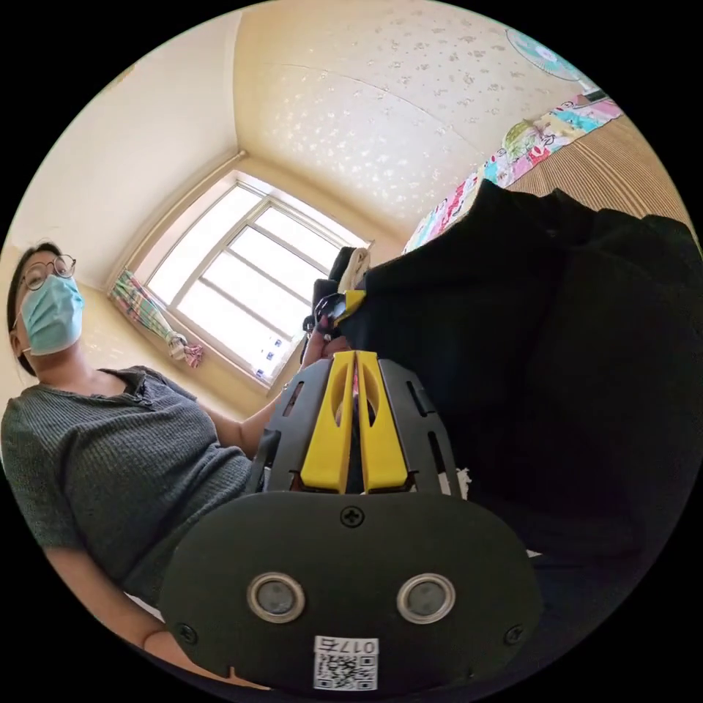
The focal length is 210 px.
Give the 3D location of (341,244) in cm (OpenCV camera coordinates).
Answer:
(-11.6, -129.3, 212.0)

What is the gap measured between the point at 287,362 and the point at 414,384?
1852mm

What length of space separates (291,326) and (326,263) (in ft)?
2.615

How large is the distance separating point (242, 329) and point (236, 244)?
104.2 centimetres

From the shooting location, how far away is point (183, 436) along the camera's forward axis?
0.232 metres

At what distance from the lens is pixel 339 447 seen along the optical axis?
0.068 metres

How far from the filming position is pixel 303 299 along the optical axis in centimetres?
200.2

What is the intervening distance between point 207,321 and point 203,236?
1140mm

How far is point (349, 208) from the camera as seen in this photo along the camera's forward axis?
6.559ft

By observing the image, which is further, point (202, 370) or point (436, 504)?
point (202, 370)

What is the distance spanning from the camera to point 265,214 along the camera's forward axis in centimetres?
201.2

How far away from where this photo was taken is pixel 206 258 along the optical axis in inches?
72.37

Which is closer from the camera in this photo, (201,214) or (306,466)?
(306,466)

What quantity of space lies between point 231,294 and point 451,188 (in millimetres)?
2287

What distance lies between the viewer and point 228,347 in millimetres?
1820

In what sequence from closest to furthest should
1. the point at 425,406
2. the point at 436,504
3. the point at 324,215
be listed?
the point at 436,504, the point at 425,406, the point at 324,215

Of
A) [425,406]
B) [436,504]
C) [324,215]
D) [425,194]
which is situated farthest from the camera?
[324,215]

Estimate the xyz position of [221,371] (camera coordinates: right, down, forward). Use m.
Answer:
(-1.264, 0.117, 1.765)

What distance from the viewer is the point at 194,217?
5.845 feet

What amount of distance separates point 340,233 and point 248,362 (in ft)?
5.626

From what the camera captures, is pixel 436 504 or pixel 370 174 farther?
pixel 370 174

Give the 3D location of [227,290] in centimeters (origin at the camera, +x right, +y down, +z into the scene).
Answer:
(-131.5, -72.9, 187.6)

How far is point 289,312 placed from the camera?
1.983 m
